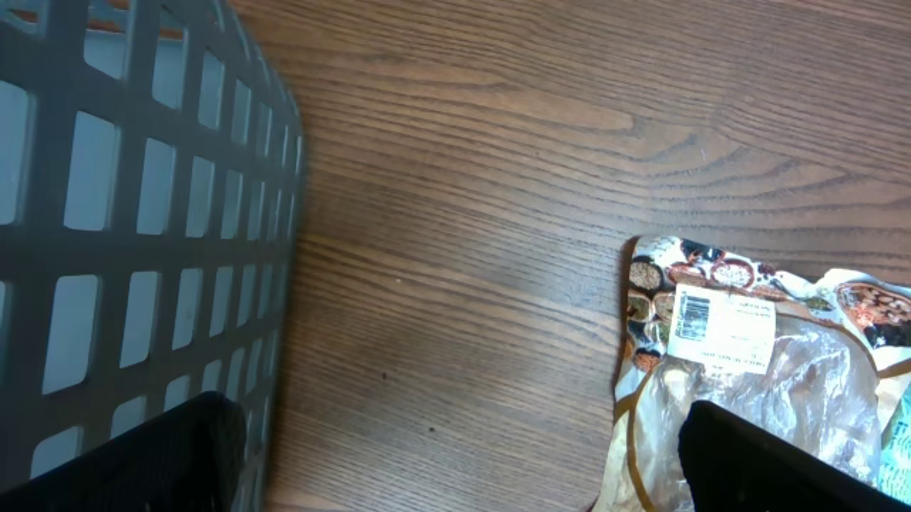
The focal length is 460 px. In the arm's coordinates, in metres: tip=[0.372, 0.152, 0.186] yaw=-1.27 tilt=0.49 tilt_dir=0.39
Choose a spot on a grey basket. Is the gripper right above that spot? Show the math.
Grey basket: pixel (140, 84)
Spot straight below the gripper: (471, 321)
Gap right in the image ≈ -0.083 m
Gap up in the image ≈ 0.079 m
Image right, in the arm's axes = (cos(yaw), sin(yaw)) = (cos(-1.27), sin(-1.27)) = (0.296, -0.955)
Image up, in the arm's axes = (-sin(yaw), cos(yaw)) = (0.955, 0.296)
Move = gap right · image right + gap up · image up = -0.083 · (0.296, -0.955) + 0.079 · (0.955, 0.296) = (0.051, 0.103) m
Target = tip + move = (0.372, 0.152) + (0.051, 0.103) = (0.423, 0.255) m
Length of the move = √(0.051² + 0.103²) = 0.115 m
Lined up (within 0.02 m)? 0.115 ≥ 0.02, so no
